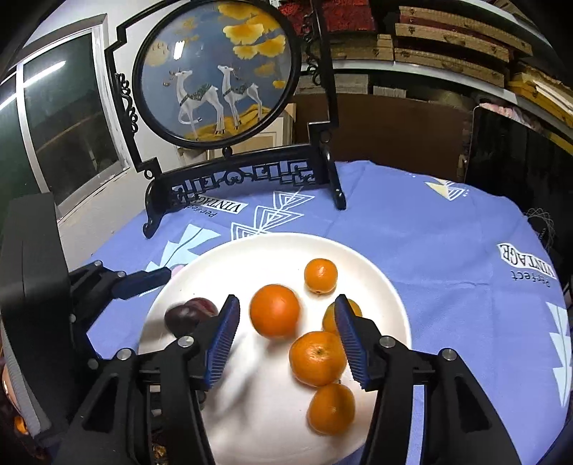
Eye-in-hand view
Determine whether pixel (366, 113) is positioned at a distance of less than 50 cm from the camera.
no

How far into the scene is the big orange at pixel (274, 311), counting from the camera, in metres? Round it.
It's about 0.15 m away.

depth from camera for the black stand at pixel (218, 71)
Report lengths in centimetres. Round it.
Maybe 27 cm.

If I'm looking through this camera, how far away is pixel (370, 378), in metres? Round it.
It's 0.06 m away.

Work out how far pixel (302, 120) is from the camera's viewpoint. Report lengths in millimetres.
1005 mm or so.

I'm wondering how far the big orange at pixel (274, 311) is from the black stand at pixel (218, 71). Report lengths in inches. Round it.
My estimate is 14 in.

